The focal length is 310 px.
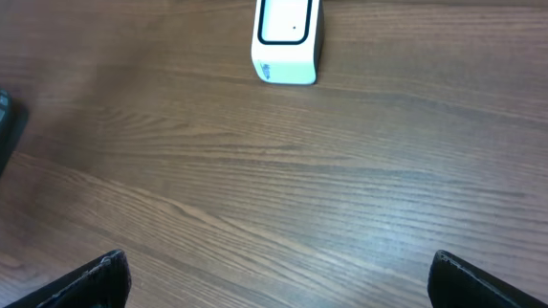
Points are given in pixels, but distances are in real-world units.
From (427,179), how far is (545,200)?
116 mm

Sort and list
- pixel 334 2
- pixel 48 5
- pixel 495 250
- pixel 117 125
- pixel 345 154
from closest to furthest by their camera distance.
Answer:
pixel 495 250
pixel 345 154
pixel 334 2
pixel 117 125
pixel 48 5

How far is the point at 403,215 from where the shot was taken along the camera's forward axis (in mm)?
359

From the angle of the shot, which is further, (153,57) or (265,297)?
(153,57)

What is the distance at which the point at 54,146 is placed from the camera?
56.6cm

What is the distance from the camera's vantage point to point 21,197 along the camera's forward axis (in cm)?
54.6

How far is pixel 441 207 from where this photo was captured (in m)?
0.35

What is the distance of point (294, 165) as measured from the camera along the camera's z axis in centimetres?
42.0

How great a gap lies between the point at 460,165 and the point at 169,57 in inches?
19.33

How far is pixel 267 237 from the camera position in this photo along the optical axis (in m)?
0.40

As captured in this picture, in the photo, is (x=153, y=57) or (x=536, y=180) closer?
(x=536, y=180)

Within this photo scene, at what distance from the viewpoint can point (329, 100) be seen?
439mm

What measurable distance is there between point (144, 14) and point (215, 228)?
1.537 ft

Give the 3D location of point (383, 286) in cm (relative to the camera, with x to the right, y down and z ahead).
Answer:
(12.1, 14.6, 34.0)

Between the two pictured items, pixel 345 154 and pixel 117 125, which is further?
pixel 117 125

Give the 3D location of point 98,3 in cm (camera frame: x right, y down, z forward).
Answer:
(-39.0, -33.5, 68.6)

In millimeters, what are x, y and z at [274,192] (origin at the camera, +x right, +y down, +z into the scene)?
(1, 51, 414)

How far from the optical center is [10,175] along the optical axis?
573mm

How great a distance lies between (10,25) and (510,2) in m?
1.03

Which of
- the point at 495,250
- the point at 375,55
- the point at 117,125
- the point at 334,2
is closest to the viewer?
the point at 495,250

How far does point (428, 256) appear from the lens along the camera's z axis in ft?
1.11

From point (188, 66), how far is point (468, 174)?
0.45m

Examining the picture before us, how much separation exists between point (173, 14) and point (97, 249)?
43.9 centimetres
